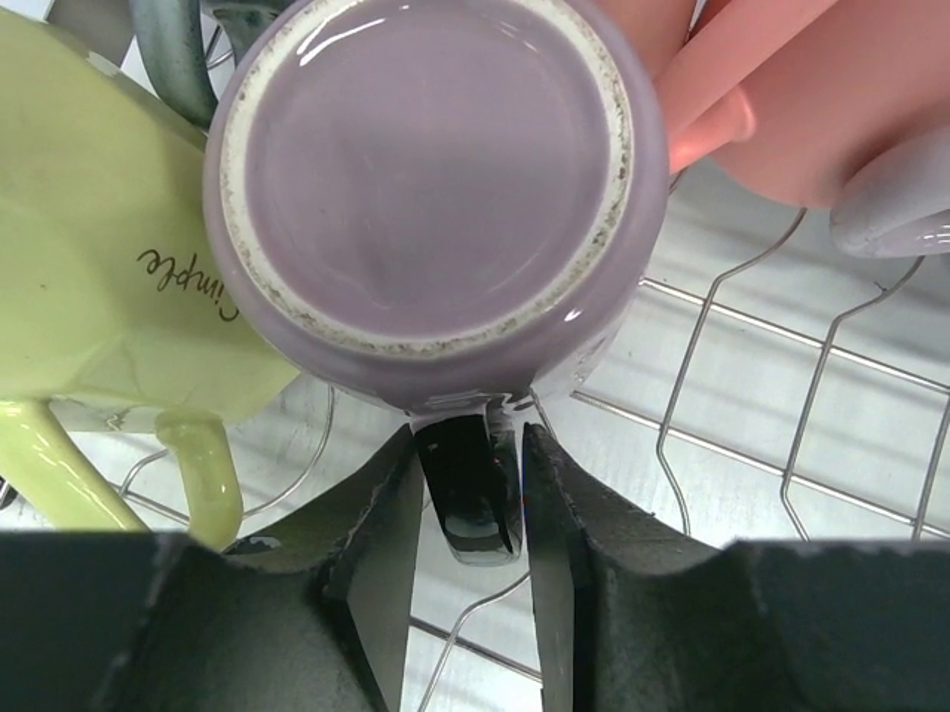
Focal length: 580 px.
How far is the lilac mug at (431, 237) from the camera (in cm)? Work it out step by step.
Physical size ≈ 7.7 cm
Edge pixels: (209, 137), (619, 322)
Size in the image = √((619 - 209)² + (322 - 137)²) = 450 px
Depth = focal length × physical size / size in the image = 580 × 7.7 / 450 = 9.9 cm
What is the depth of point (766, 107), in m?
0.14
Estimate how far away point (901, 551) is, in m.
0.03
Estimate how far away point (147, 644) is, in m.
0.03
